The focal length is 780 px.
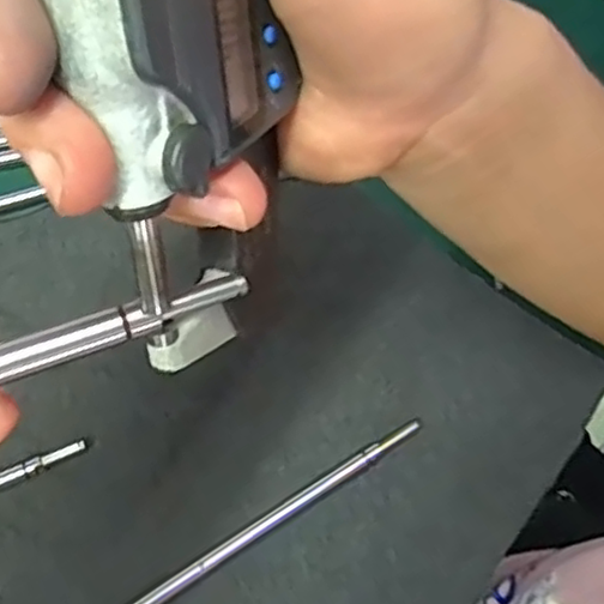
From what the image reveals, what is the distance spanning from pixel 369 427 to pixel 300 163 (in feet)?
0.672

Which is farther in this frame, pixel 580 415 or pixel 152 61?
pixel 580 415

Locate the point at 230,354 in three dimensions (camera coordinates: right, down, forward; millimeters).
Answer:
(-33, 23, 355)

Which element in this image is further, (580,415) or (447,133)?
(580,415)

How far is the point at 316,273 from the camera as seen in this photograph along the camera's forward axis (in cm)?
36.2

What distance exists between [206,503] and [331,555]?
0.056 m

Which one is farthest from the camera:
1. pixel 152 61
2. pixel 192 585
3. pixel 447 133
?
pixel 192 585

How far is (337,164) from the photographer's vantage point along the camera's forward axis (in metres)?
0.174

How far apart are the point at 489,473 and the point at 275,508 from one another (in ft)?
0.301

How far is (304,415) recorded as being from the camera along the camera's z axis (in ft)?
1.179

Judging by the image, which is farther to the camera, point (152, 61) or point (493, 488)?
point (493, 488)

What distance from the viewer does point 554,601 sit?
0.917 ft

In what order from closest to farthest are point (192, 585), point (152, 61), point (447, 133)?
point (152, 61) < point (447, 133) < point (192, 585)

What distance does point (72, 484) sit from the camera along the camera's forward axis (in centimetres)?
34.1

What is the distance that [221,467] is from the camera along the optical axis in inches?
13.74

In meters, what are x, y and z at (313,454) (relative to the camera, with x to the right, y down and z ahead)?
(0.003, 0.065, 0.355)

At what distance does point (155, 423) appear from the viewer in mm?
348

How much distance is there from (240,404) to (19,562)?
11.5cm

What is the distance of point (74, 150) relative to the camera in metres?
0.121

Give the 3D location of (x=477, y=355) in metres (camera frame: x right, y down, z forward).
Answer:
(0.076, 0.022, 0.364)

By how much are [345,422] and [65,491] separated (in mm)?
126

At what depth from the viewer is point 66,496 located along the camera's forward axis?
0.340 metres

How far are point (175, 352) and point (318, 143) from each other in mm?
55
